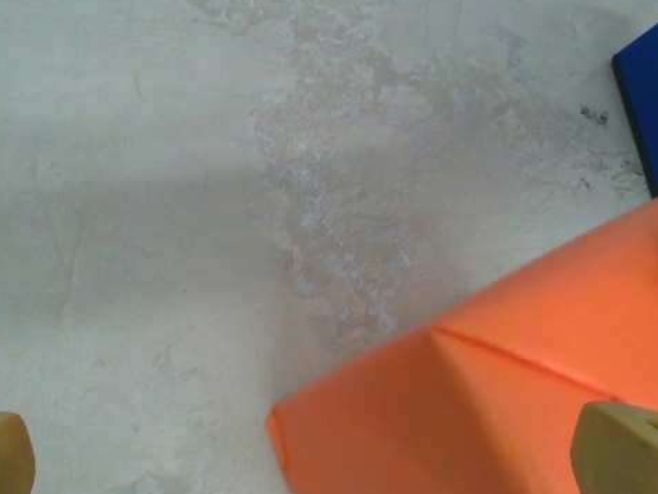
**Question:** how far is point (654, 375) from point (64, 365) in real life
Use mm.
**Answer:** 224 millimeters

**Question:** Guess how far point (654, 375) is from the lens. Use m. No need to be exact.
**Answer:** 0.16 meters

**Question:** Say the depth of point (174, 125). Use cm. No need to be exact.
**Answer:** 30 centimeters

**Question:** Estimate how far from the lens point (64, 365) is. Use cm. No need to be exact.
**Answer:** 24 centimeters

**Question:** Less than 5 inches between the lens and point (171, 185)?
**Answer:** No

